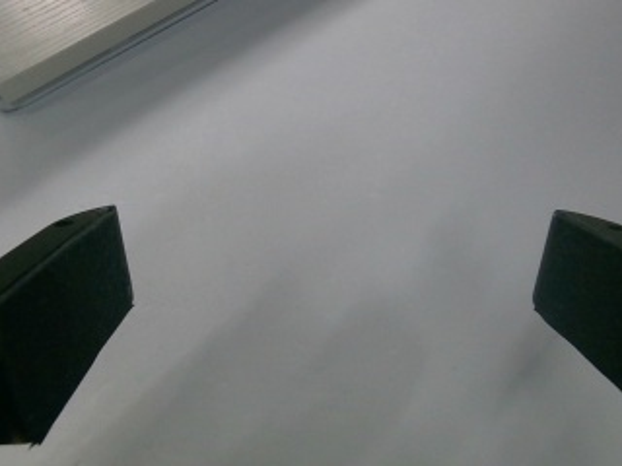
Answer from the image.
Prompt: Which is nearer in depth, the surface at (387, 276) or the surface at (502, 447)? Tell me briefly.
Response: I'd say the surface at (502, 447).

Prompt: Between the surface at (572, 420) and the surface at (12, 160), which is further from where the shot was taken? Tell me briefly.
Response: The surface at (12, 160) is the farther one.

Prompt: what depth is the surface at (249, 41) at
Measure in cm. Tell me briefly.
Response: Estimated at 19.4 centimetres.

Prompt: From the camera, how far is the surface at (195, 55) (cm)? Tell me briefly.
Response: Its depth is about 19.1 centimetres.

